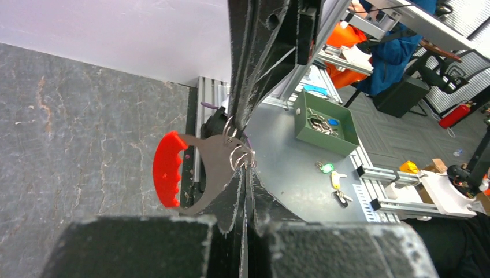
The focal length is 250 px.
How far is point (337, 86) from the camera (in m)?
1.515
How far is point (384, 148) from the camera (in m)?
2.432
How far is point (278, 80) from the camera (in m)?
0.215
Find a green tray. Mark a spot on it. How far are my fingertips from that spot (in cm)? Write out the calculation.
Where the fingertips would meet: at (246, 171), depth ≈ 14.9 cm
Green tray: at (342, 144), depth ≈ 77.1 cm
Forward = object depth - fingertip depth = 77.1 - 14.9 = 62.2 cm
Right of the fingertips ≈ 29.2 cm
Down from the fingertips ≈ -0.3 cm
Straight-line distance = √(forward² + right² + down²) = √(62.2² + 29.2² + (-0.3)²) = 68.7 cm
